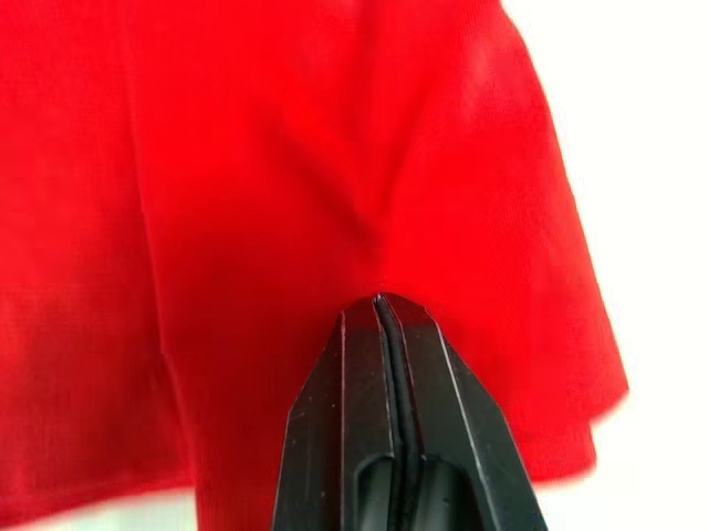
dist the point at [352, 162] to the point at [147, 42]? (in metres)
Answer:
0.053 meters
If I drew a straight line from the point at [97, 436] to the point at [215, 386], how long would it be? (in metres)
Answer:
0.026 meters
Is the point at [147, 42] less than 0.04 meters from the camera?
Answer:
No
